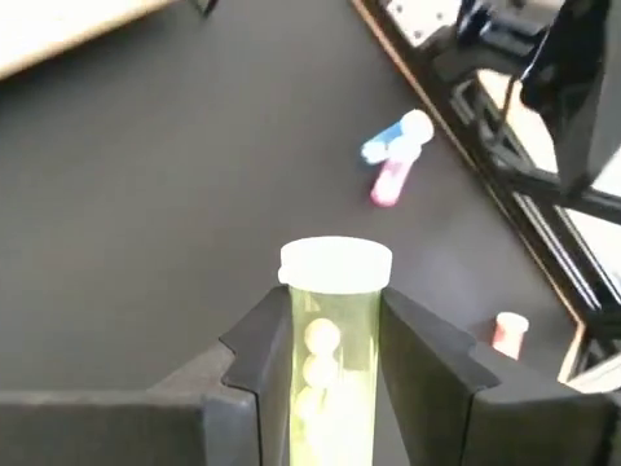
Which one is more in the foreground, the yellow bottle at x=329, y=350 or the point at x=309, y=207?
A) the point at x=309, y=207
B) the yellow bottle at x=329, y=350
B)
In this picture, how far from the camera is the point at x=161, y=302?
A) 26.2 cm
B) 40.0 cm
A)
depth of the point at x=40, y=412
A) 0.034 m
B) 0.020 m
A)
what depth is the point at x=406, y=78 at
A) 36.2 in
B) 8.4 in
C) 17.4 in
C)
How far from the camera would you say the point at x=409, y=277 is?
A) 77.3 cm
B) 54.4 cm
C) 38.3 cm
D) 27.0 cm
C)
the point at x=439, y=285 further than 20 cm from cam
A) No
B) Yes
B)
